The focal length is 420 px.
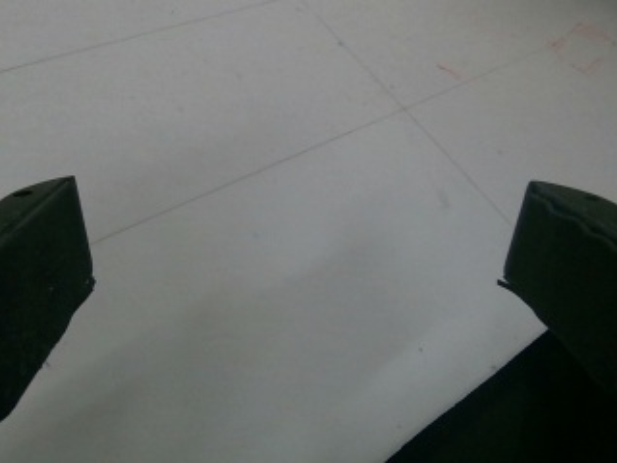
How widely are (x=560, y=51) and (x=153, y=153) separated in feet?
0.776

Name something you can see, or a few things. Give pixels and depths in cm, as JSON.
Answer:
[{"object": "small red square", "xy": [583, 47], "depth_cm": 25.9}]

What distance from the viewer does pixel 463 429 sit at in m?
0.136

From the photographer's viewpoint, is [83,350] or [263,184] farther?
[263,184]

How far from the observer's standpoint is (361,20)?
229mm

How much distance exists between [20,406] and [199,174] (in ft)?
0.312

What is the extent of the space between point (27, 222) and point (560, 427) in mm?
145

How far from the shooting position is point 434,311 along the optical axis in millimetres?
155

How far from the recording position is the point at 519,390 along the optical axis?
0.138 meters

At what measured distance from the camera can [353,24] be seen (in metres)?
0.227

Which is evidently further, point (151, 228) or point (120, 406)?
point (151, 228)

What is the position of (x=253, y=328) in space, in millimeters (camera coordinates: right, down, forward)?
(-18, 32, 136)

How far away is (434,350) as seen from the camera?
0.148 metres

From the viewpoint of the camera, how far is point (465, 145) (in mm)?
199

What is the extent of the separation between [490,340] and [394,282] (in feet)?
0.127

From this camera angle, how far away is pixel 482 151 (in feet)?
0.656

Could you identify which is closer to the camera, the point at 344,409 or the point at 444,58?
the point at 344,409

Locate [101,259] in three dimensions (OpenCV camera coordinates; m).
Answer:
(-0.070, 0.009, 0.135)
